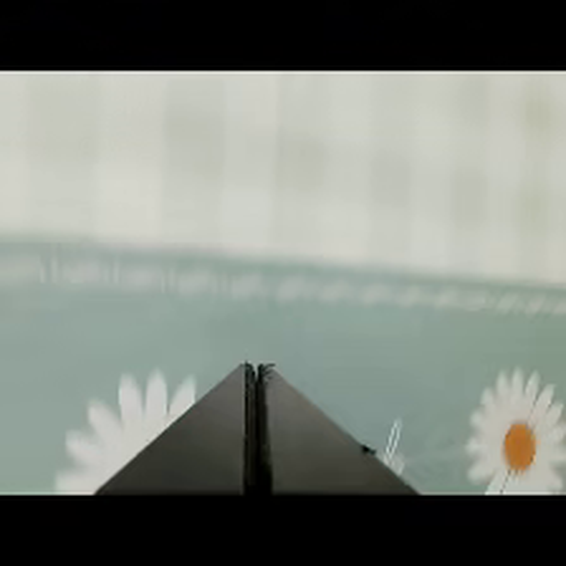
Relative to the camera, is pixel (440,97) nearer than pixel (24,352)?
Options: Yes | No
=> No
Which one is closer to the lens, pixel (486,425) or pixel (314,94), in this image?
Options: pixel (486,425) | pixel (314,94)
=> pixel (314,94)
Find the depth of pixel (266,193).
Options: 397 mm | 245 mm | 151 mm
=> 397 mm
Depth reading at pixel (408,165)?
Options: 736 mm | 452 mm
=> 452 mm
How much distance separates the camera from pixel (377,425)?
Options: 3538 mm | 436 mm | 1760 mm | 876 mm
=> 436 mm
